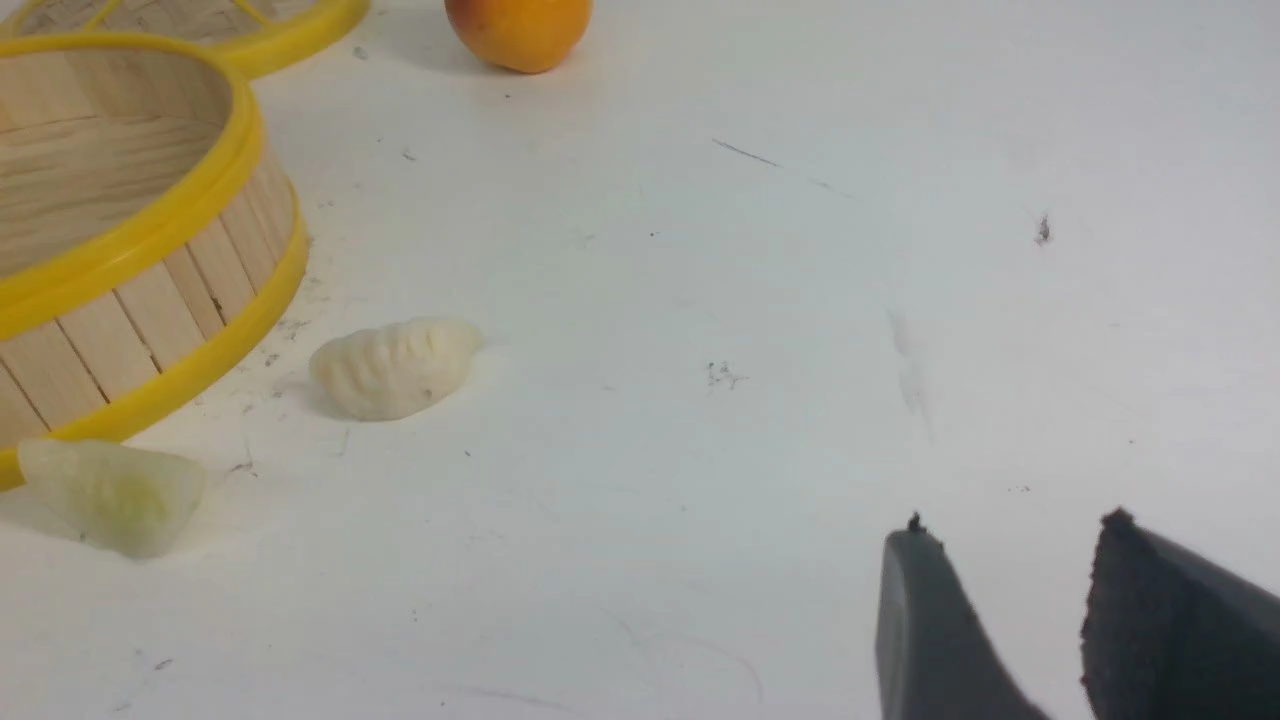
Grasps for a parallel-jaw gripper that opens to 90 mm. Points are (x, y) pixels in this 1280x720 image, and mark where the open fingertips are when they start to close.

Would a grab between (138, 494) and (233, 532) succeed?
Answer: No

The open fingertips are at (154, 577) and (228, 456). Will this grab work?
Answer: Yes

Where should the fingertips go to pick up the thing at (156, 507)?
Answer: [[6, 506], [238, 525]]

